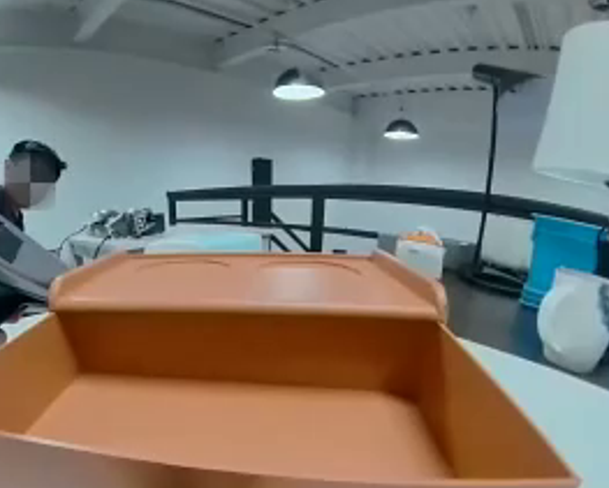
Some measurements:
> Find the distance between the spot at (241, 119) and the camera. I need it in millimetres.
4702 mm
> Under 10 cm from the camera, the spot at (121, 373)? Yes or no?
no
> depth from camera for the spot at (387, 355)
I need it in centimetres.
21.5 cm
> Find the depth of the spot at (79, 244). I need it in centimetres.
133.9 cm
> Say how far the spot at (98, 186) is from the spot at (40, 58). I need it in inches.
57.4 in
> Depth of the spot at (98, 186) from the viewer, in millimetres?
3329 mm
